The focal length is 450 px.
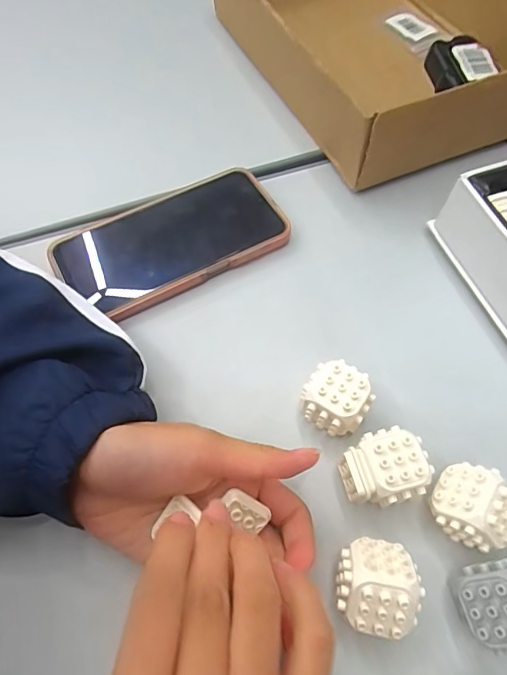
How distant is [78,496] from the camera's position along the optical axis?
0.715 ft

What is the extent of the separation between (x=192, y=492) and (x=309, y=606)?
80mm

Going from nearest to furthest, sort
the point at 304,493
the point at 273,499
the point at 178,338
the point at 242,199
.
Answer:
1. the point at 273,499
2. the point at 304,493
3. the point at 178,338
4. the point at 242,199

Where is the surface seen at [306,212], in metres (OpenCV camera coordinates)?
(0.043, -0.100, 0.363)

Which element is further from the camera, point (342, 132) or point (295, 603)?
point (342, 132)

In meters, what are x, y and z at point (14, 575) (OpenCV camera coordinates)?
(-0.127, 0.126, 0.239)

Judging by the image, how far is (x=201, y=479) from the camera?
0.215m

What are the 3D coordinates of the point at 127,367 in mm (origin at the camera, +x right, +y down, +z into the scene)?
(-73, 17, 262)

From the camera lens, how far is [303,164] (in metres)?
0.384

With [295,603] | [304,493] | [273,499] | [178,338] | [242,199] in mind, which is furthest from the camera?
[242,199]

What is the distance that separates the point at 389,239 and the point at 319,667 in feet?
0.943

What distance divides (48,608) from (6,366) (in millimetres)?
129

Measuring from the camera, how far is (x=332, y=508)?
0.843ft

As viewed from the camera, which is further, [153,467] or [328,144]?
[328,144]

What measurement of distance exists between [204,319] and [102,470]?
0.447 ft

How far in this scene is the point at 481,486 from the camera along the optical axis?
0.225m

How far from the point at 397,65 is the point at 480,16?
0.278ft

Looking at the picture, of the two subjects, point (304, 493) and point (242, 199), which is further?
point (242, 199)

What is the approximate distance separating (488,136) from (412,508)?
0.304 meters

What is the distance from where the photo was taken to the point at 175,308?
0.321 meters

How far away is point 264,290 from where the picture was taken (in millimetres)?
328

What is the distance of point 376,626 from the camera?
0.675 feet

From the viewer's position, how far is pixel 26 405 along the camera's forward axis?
222 millimetres
